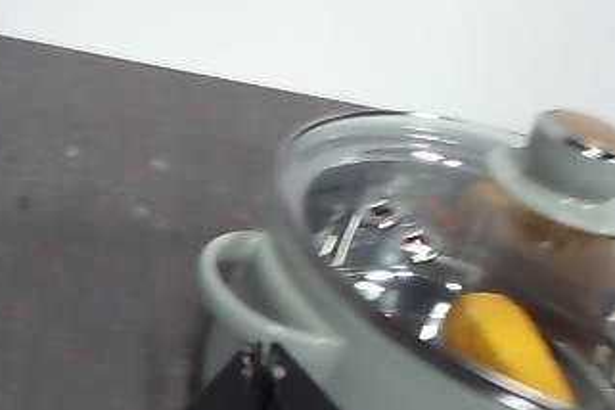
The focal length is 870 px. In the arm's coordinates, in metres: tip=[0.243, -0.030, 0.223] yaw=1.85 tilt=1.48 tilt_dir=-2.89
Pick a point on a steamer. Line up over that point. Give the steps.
Steamer: pixel (403, 407)
Where the gripper would land: below the image
Offset right in the image ≈ 0.077 m
Offset up in the image ≈ 0.128 m
Image right, in the arm's axes = (cos(yaw), sin(yaw)) = (cos(1.85), sin(1.85)) = (-0.276, 0.961)
Image up, in the arm's axes = (-sin(yaw), cos(yaw)) = (-0.961, -0.276)
Move = offset right × image right + offset up × image up = 0.077 × (-0.276, 0.961) + 0.128 × (-0.961, -0.276) = (-0.144, 0.039) m
Goal = tip + move = (0.243, -0.030) + (-0.144, 0.039) = (0.099, 0.009) m
Distance to move = √((-0.144)² + 0.039²) = 0.149 m
Lined up before the move (within 0.02 m)? 0.149 ≥ 0.02, so no
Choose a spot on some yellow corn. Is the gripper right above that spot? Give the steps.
Yellow corn: pixel (508, 345)
Where the gripper would land: below the image
Offset right in the image ≈ 0.155 m
Offset up in the image ≈ 0.229 m
Image right, in the arm's axes = (cos(yaw), sin(yaw)) = (cos(1.85), sin(1.85)) = (-0.276, 0.961)
Image up, in the arm's axes = (-sin(yaw), cos(yaw)) = (-0.961, -0.276)
Move = offset right × image right + offset up × image up = 0.155 × (-0.276, 0.961) + 0.229 × (-0.961, -0.276) = (-0.263, 0.086) m
Goal = tip + move = (0.243, -0.030) + (-0.263, 0.086) = (-0.020, 0.056) m
Distance to move = √((-0.263)² + 0.086²) = 0.277 m
Lined up (within 0.02 m)? 0.277 ≥ 0.02, so no
